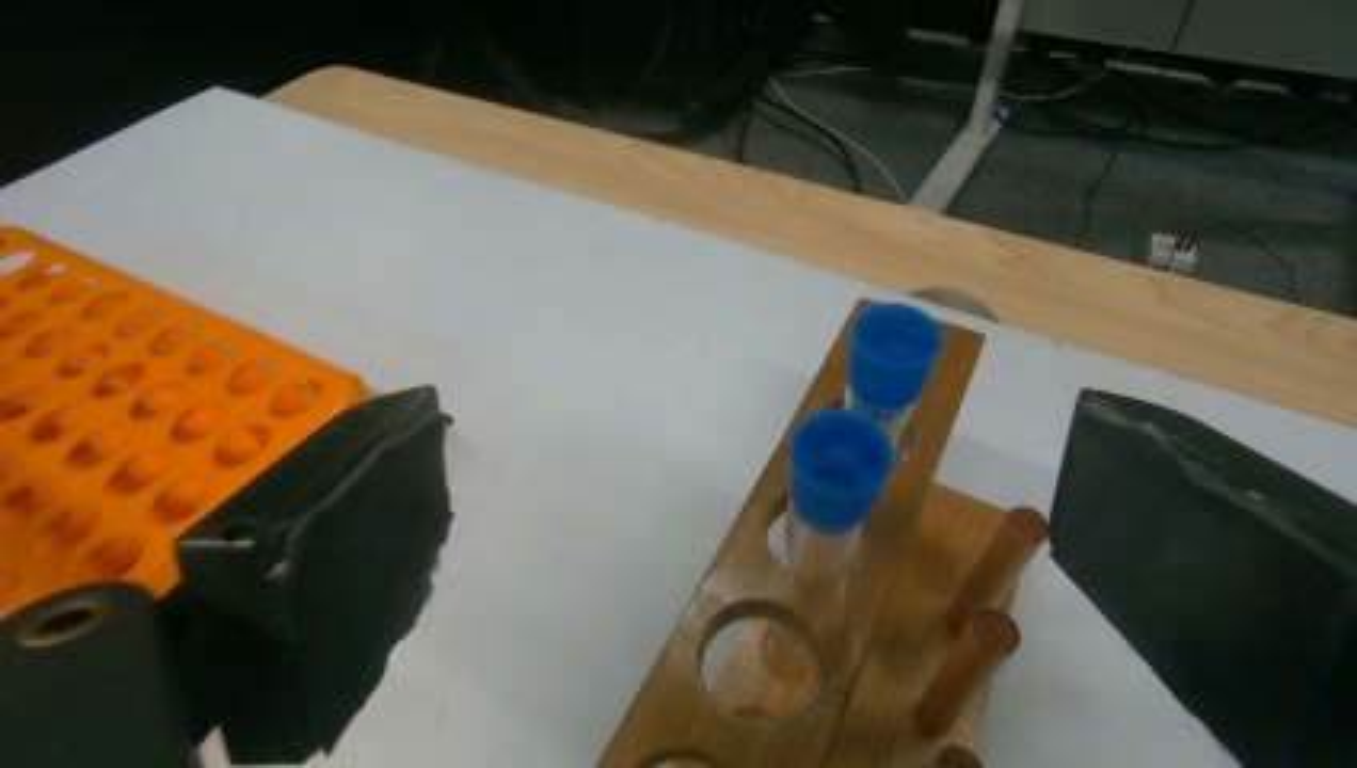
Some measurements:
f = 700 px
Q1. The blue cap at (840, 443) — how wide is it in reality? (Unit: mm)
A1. 15 mm.

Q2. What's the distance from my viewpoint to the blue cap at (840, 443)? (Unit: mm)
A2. 115 mm.

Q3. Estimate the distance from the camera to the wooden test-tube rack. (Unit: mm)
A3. 123 mm.

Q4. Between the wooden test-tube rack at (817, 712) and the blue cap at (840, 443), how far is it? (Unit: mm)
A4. 49 mm.

